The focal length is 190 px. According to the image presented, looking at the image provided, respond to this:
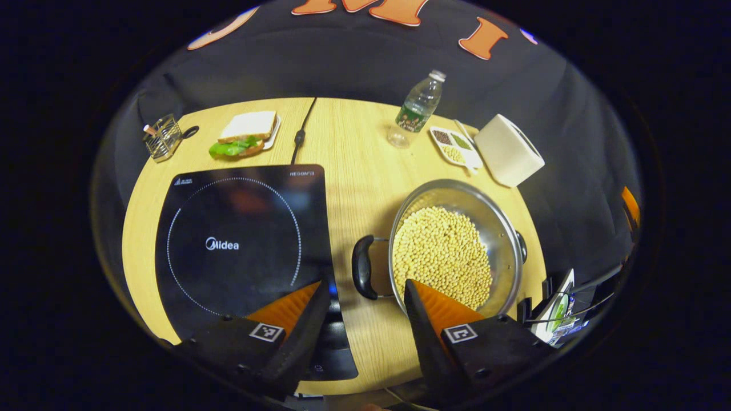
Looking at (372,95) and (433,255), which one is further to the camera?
(372,95)

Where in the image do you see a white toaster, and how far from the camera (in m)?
(508, 149), 0.359 m

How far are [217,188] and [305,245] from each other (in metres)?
0.15

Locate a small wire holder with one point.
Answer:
[163, 137]

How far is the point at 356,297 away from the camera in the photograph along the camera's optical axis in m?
0.21

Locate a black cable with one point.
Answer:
(300,134)

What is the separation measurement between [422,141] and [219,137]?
455mm

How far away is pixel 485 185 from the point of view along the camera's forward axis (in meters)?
0.41

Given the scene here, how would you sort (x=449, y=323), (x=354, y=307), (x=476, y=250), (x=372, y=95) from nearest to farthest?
(x=449, y=323), (x=354, y=307), (x=476, y=250), (x=372, y=95)

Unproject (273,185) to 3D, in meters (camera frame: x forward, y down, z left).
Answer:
(0.211, -0.034, 0.117)

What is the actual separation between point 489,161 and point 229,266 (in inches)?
25.18

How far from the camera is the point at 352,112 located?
411 millimetres

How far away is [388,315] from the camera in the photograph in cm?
20.7

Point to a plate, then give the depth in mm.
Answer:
(274, 132), 306 mm

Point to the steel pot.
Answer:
(457, 245)

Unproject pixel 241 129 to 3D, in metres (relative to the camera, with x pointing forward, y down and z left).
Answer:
(0.253, -0.167, 0.230)

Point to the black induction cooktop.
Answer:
(240, 240)

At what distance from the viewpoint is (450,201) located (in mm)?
297

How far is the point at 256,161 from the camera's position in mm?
275

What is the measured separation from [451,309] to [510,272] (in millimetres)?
257

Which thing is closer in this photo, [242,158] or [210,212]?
[210,212]

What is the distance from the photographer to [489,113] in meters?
0.51

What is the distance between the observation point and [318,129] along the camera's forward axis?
0.35 meters
